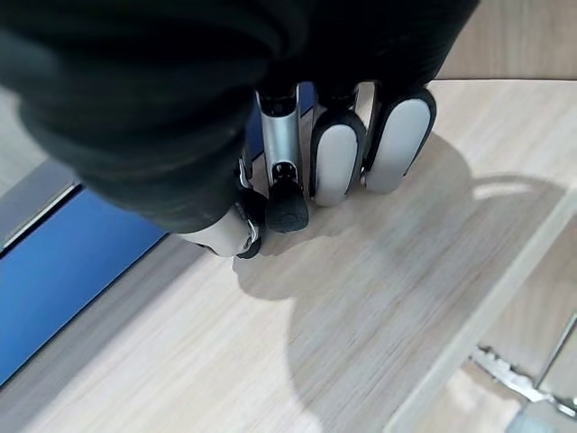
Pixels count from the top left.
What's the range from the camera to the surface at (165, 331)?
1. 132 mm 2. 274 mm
1
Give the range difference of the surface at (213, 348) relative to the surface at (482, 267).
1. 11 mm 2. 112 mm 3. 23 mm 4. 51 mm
3
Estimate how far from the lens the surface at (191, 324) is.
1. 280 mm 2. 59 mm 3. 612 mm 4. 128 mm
4
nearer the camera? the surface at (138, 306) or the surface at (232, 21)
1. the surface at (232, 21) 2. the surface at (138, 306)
1
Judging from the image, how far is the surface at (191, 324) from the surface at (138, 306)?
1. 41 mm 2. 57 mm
1
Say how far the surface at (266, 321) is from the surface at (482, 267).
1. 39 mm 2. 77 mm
2
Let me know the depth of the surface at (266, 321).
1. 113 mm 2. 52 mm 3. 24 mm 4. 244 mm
1
